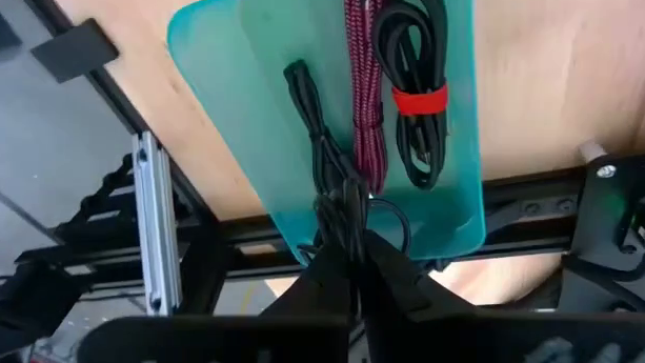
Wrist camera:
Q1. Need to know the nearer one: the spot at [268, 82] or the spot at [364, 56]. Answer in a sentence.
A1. It's the spot at [364, 56].

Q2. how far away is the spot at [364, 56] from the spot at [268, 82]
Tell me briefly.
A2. approx 2.6 inches

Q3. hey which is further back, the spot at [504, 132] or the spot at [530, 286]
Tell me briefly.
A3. the spot at [530, 286]

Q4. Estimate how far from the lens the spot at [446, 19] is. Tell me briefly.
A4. Around 6.2 inches.

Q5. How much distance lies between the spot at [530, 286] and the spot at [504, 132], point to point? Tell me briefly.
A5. Looks like 7.8 inches.

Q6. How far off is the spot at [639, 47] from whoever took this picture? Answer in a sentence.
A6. It's about 7.0 inches away.

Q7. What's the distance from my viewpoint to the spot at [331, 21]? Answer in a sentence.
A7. I'd say 7.4 inches.

